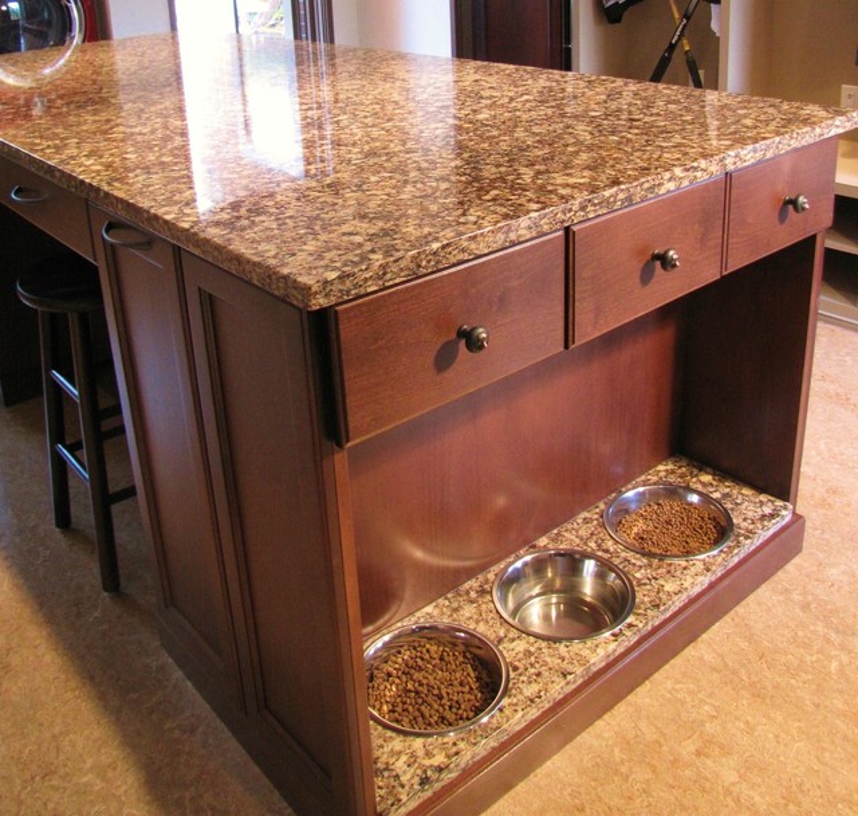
Operator: Depth reading at the stainless steel dog bowl at [563, 595]? (in feet) Just the number.
Robot: 7.1
Operator: What depth would a depth sensor at the camera report for the surface at [166, 575]? (in feet) Just the number.
Robot: 6.7
Operator: What's the camera depth reading for the surface at [510, 475]? (in feet) Just the number.
Robot: 7.0
Operator: Is the surface at [717, 670] nearer than 10 feet to the camera or not? Yes or no?
Robot: Yes
Operator: camera to the surface at [740, 203] distance pls
(in feet) Just the number.
Robot: 6.1
Operator: Roughly how far is the surface at [717, 670] from the stainless steel dog bowl at [563, 595] in the actual scene? (in feet) Just the number.
Robot: 0.8
